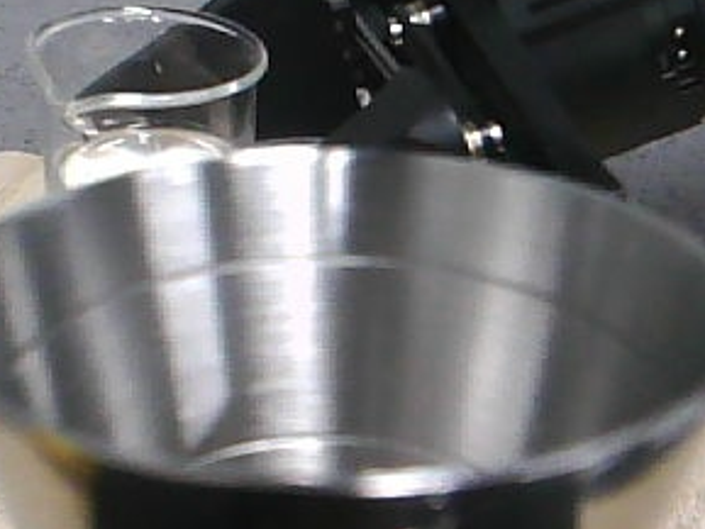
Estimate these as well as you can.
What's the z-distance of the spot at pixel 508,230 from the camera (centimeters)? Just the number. 11.8
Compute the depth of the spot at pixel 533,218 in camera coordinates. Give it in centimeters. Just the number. 11.6
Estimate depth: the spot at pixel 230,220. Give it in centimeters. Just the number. 12.2
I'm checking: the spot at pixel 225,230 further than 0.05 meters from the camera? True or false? true
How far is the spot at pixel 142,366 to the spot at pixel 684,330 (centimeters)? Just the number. 5.3
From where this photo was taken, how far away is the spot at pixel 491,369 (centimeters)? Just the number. 12.3
